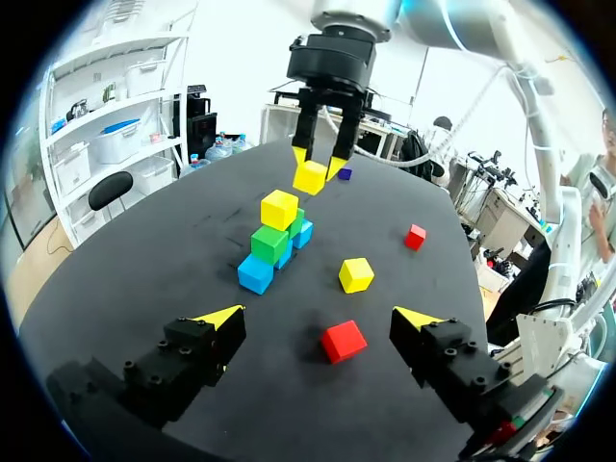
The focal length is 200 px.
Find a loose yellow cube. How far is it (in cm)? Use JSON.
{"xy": [355, 274], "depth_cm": 23.2}
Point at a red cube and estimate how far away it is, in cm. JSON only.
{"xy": [344, 339], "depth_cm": 16.8}
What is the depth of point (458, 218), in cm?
49.9
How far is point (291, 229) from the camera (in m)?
0.24
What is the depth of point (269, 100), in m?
2.41
